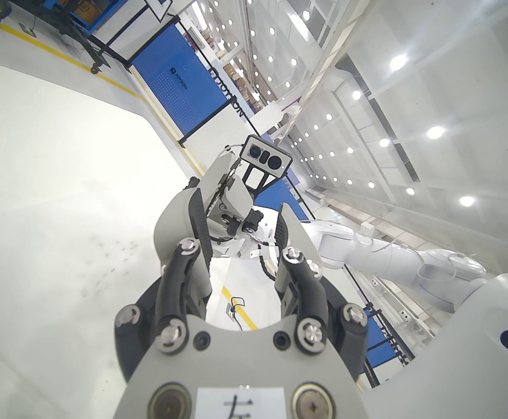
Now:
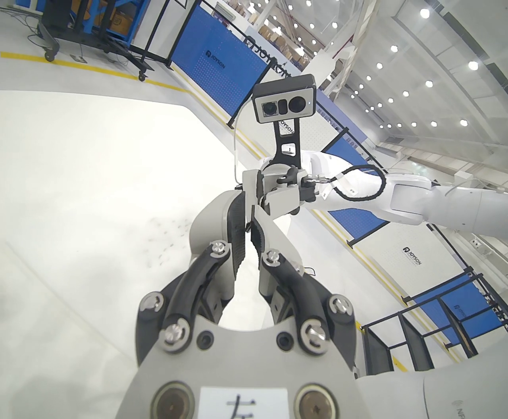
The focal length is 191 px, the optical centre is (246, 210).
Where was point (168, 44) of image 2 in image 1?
[133, 47]
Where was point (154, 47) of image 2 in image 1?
[117, 45]
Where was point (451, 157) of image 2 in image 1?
[360, 210]
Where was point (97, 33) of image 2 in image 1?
[58, 12]
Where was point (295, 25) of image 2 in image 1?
[256, 73]
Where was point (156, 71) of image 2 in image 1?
[112, 69]
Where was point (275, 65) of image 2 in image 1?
[234, 102]
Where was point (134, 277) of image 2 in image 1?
[65, 307]
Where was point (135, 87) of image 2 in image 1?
[85, 78]
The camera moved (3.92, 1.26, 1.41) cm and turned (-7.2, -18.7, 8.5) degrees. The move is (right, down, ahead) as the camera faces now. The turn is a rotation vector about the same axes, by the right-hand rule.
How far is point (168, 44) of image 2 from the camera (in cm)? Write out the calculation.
Match in image 1: (133, 47)
Lens distortion: too large to triangulate
Depth ≈ 282.3 cm
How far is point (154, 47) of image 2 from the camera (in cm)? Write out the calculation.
Match in image 1: (117, 45)
Lens distortion: too large to triangulate
Depth ≈ 269.1 cm
